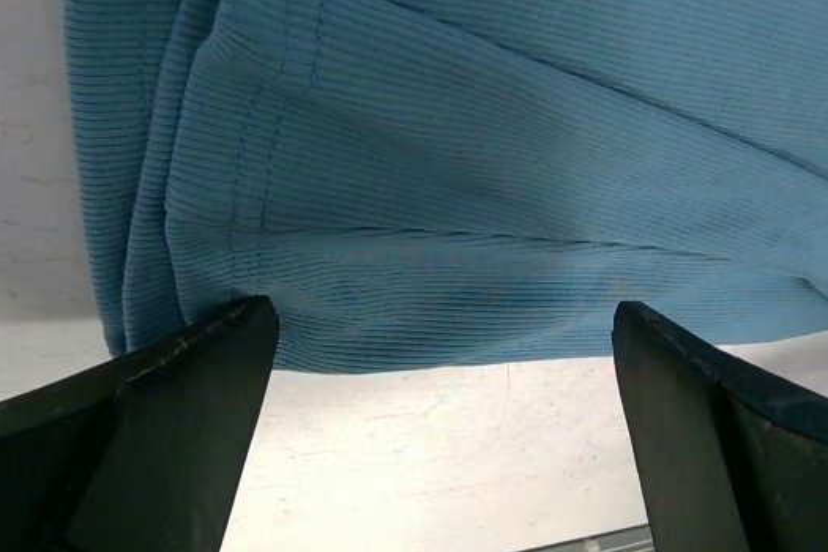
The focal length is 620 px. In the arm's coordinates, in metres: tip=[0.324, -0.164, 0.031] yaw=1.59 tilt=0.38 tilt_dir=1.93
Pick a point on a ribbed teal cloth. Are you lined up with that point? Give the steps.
Ribbed teal cloth: pixel (570, 96)
Where the gripper would land: (428, 287)
Gap right in the picture ≈ 0.035 m
Gap up in the picture ≈ 0.045 m
Picture right, in the arm's axes = (cos(yaw), sin(yaw)) = (cos(1.59), sin(1.59)) = (-0.019, 1.000)
Picture up, in the arm's axes = (-sin(yaw), cos(yaw)) = (-1.000, -0.019)
Move = gap right * picture right + gap up * picture up = 0.035 * (-0.019, 1.000) + 0.045 * (-1.000, -0.019) = (-0.046, 0.034) m
Goal = tip + move = (0.324, -0.164) + (-0.046, 0.034) = (0.278, -0.130) m
Distance to move = sqrt((-0.046)^2 + 0.034^2) = 0.057 m
Lined up (within 0.02 m)? 0.057 >= 0.02, so no
